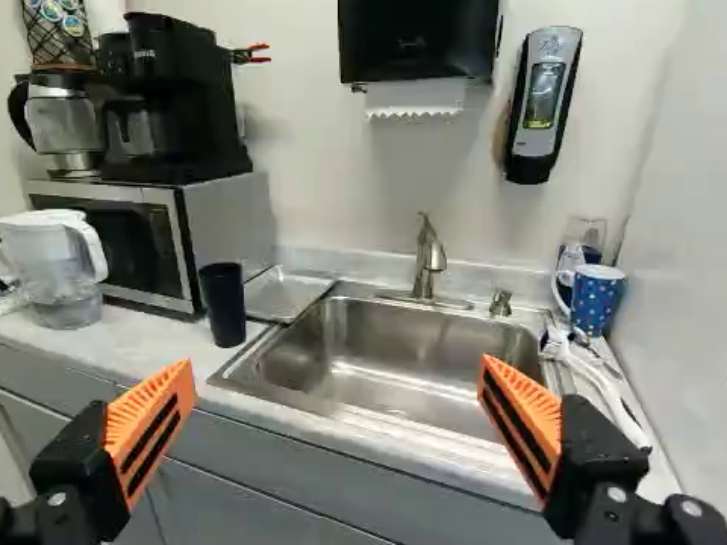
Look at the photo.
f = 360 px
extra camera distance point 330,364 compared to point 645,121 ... 218 mm.
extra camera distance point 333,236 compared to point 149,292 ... 282 mm.
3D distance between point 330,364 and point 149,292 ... 516 mm.
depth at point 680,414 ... 515 mm.
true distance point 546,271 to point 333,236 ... 595 mm.
